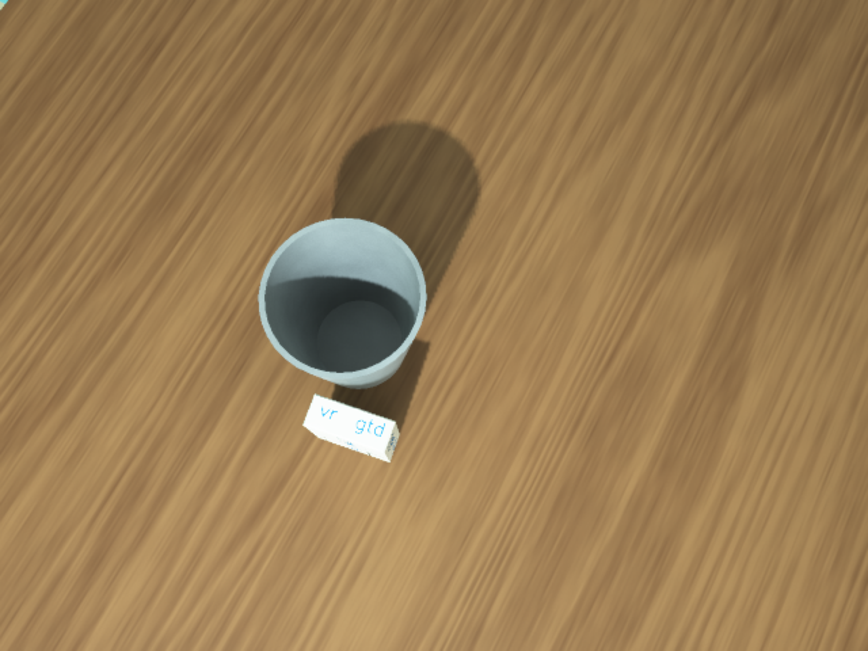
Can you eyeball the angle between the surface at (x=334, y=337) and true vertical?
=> 90 deg
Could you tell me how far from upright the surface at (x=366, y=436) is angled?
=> 89 deg
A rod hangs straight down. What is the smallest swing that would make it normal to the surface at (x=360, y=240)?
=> 83 deg
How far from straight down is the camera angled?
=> 15 deg
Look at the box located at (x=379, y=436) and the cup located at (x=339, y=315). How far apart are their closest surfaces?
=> 0.3 inches
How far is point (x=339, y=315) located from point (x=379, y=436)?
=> 4.1 inches
